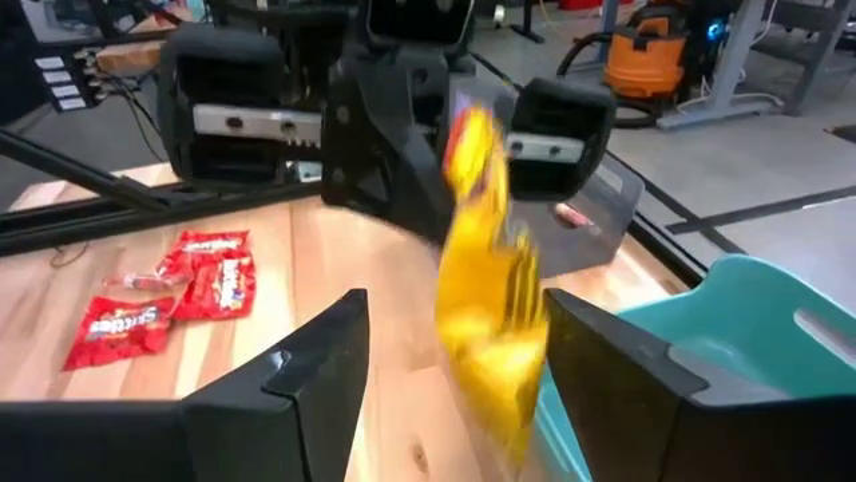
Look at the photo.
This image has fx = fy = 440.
1. Does the red packet at x=123, y=327 lie closer than 90 cm to the tips of the claw?
yes
2. Estimate the straight-line distance from the gripper tips to the yellow candy packet at x=491, y=315.
Approximately 1.9 cm.
3. In the wrist-mounted camera's frame, is an up or a down shift needed to point at the teal bin at x=756, y=323?
Looks like down.
